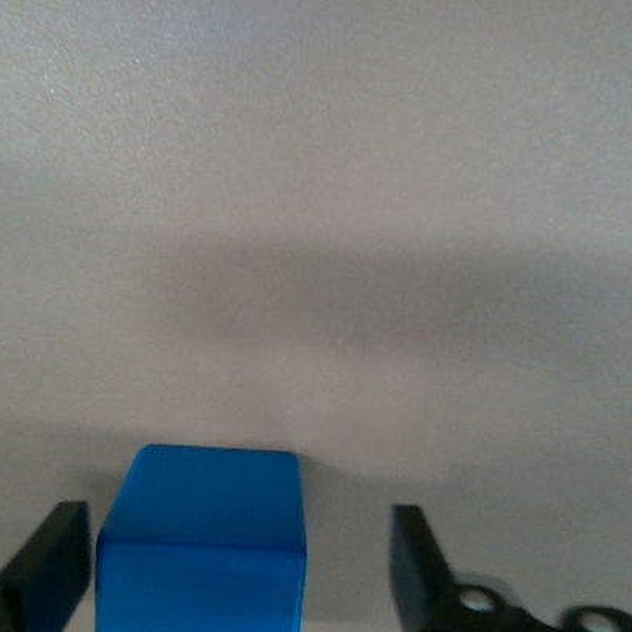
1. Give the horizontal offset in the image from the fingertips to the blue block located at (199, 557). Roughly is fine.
left: 9 mm
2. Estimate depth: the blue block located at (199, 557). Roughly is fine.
roughly 137 mm
